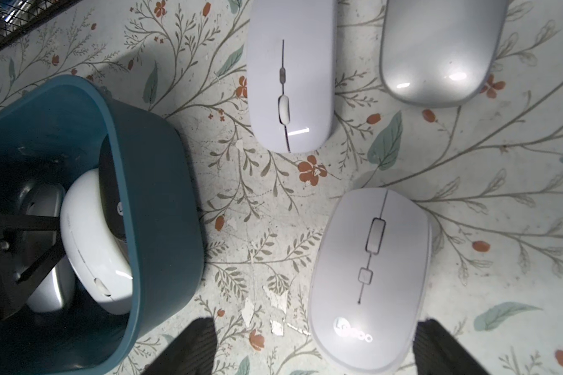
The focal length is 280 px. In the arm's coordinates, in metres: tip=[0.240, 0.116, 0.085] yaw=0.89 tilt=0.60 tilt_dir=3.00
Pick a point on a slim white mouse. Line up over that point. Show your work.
Slim white mouse: at (373, 263)
Spot straight below the gripper: (353, 283)
Offset right in the image ≈ 0.010 m
Offset up in the image ≈ 0.010 m
Image right, in the arm's axes = (cos(yaw), sin(yaw)) = (cos(0.89), sin(0.89)) = (0.629, 0.777)
Image up, in the arm's axes = (-sin(yaw), cos(yaw)) = (-0.777, 0.629)
Move = offset right × image right + offset up × image up = 0.010 × (0.629, 0.777) + 0.010 × (-0.777, 0.629) = (-0.001, 0.014) m
Target = tip + move = (0.240, 0.116) + (-0.001, 0.014) = (0.239, 0.130) m
Length of the move = √((-0.001)² + 0.014²) = 0.014 m
Lined up to begin with (within 0.02 m)? 0.014 < 0.02, so yes
